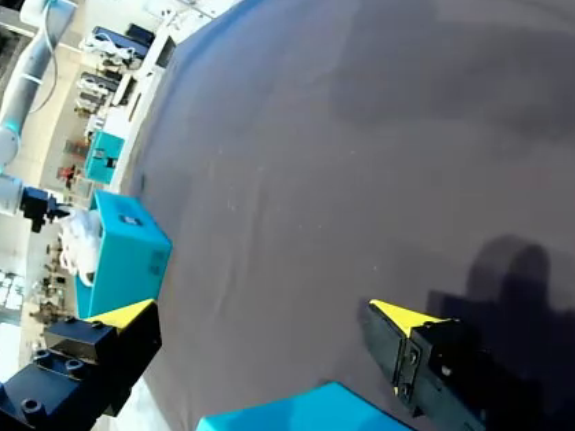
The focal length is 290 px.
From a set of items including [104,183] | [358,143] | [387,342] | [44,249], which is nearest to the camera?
[387,342]

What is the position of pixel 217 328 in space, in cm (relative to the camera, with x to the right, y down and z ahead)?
(-9.6, 16.1, 37.9)

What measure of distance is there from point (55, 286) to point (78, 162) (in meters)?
3.623

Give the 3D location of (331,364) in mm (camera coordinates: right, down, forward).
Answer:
(44, 142, 250)

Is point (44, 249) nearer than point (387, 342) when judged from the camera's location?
No

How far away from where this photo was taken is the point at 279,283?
0.321m

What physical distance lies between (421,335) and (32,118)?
8134mm

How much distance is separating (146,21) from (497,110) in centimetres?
533.1

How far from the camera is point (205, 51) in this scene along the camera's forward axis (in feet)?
2.330

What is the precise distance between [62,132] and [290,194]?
7.847 metres

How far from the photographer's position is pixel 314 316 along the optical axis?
27.8cm

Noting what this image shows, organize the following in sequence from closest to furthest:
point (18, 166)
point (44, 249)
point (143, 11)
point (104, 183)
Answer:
point (104, 183)
point (143, 11)
point (18, 166)
point (44, 249)

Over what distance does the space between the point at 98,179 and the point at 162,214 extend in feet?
3.666

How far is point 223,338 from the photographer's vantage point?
36.7 cm

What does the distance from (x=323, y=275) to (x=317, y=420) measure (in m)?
0.143

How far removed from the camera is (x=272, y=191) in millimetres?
364

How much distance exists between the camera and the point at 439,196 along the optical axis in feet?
0.718

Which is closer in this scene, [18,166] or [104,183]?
[104,183]

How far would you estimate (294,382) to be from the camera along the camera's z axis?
271 mm

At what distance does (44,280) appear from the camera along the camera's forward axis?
590.4cm

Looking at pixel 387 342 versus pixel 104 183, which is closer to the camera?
pixel 387 342

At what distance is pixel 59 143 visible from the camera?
216.28 inches

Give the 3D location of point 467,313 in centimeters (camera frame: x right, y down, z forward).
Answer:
(13.7, 7.6, 18.1)
